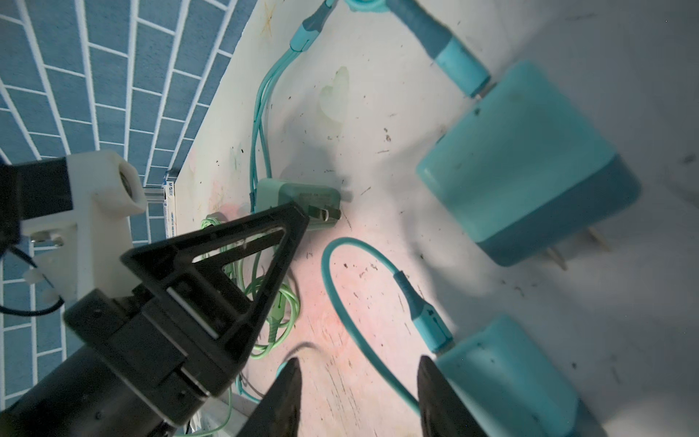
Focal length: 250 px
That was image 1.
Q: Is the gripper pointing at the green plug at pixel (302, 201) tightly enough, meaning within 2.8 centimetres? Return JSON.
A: {"answer": false}
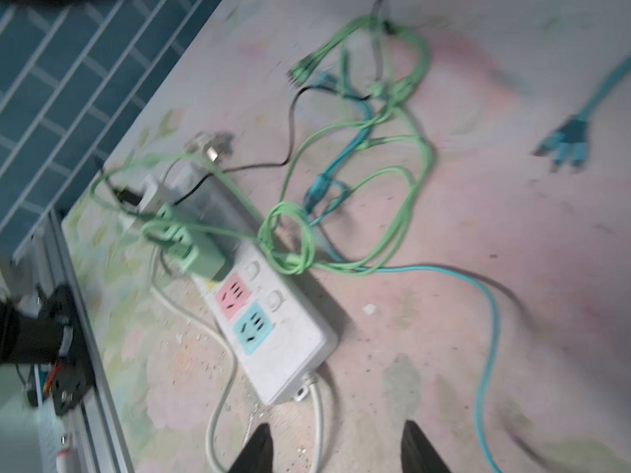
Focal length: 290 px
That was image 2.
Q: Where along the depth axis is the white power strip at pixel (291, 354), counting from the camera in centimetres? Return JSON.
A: {"answer_cm": 24.3}
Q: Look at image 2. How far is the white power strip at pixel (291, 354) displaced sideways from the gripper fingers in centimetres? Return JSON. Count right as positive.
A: {"right_cm": -3.2}
